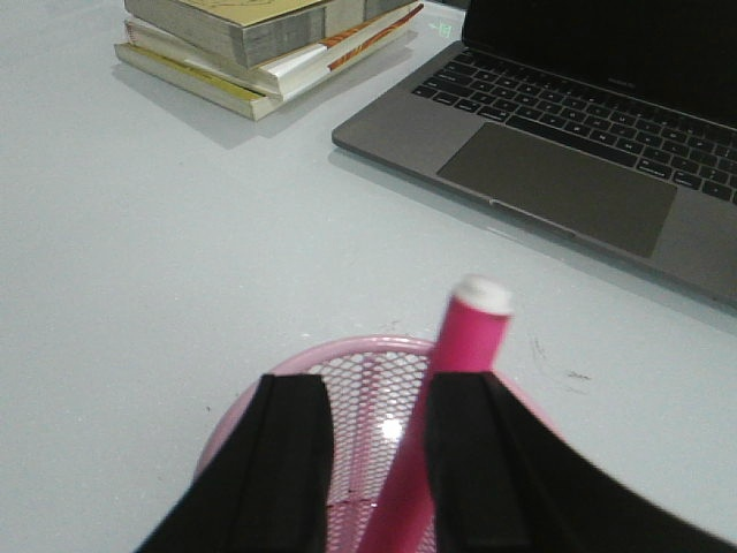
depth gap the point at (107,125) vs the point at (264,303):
113 millimeters.
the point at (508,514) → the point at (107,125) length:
413 millimeters.
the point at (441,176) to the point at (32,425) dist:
263 millimeters.
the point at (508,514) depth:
77 millimeters.
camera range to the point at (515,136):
413 millimeters.
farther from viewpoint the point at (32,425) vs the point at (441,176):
The point at (441,176).
